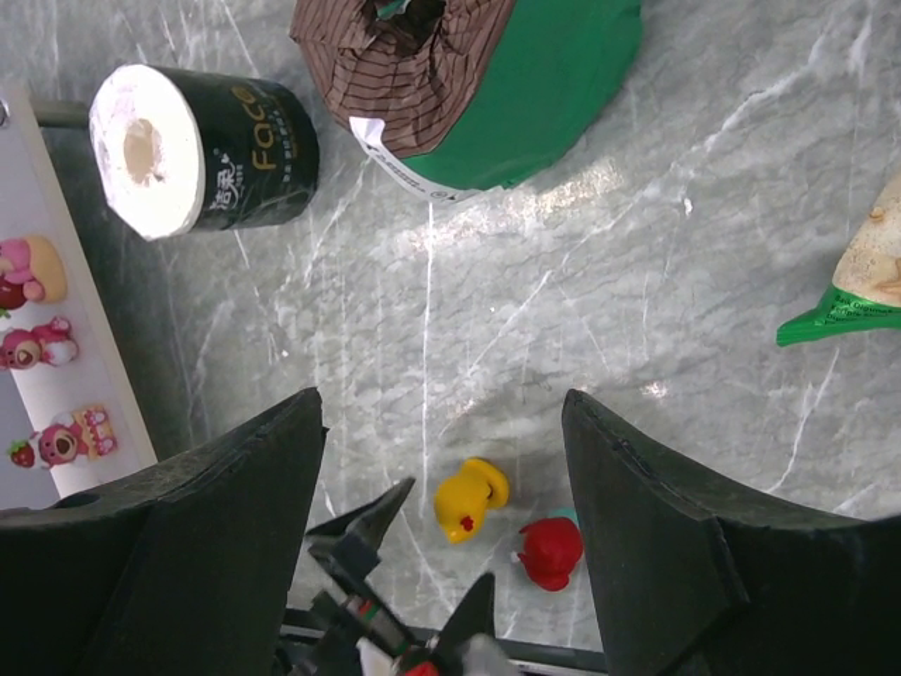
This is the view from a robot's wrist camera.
left/right distance from the fingertips to the green chip bag near (862, 299)
Tell me briefly.

Estimate: 15.1 cm right.

How far forward of the tool tip is the green chip bag near (862, 299), along the tool axis? Tell me briefly.

5.8 cm ahead.

the depth at the yellow toy near (476, 489)? Tell me briefly.

About 35.4 cm.

My fingers vs the yellow toy near (476, 489): how far apart, left to right? Tell me briefly.

1.5 cm right to line up with the yellow toy near (476, 489).

